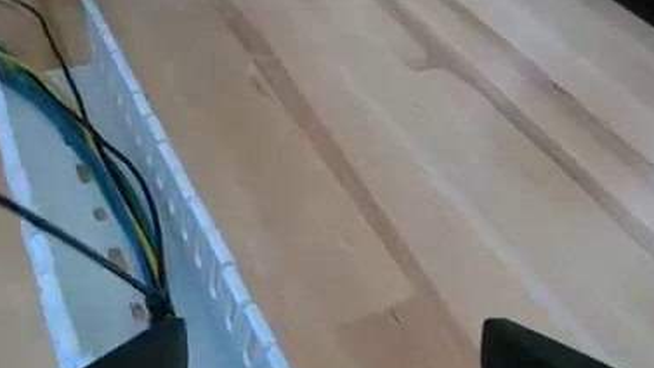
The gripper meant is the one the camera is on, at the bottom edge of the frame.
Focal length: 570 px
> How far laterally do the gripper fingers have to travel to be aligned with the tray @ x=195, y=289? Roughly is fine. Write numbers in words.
left: two inches
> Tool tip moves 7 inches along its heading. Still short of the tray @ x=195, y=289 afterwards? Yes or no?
no
